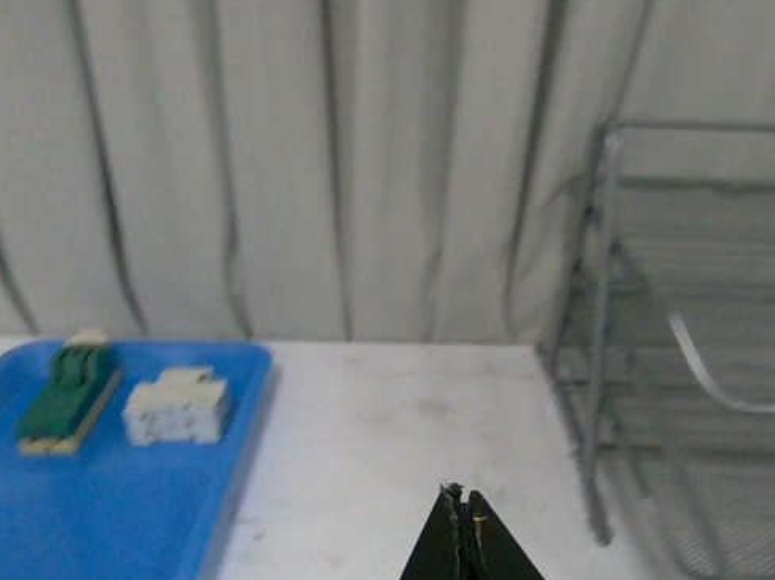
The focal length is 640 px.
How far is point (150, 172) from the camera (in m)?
0.579
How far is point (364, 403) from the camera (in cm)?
59.6
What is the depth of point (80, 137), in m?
0.568
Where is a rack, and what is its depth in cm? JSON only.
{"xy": [704, 373], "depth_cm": 33.2}
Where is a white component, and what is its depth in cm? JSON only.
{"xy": [179, 408], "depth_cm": 51.9}
